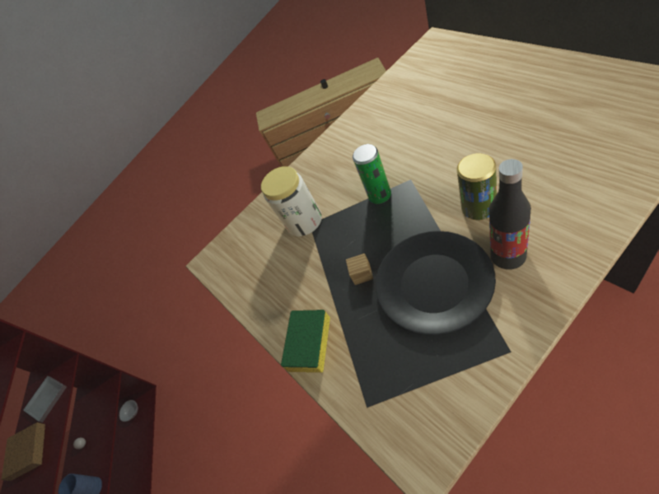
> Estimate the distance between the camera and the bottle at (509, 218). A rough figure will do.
62cm
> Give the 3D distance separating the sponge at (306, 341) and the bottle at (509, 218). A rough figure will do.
40cm
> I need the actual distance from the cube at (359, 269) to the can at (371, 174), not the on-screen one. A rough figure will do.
20cm
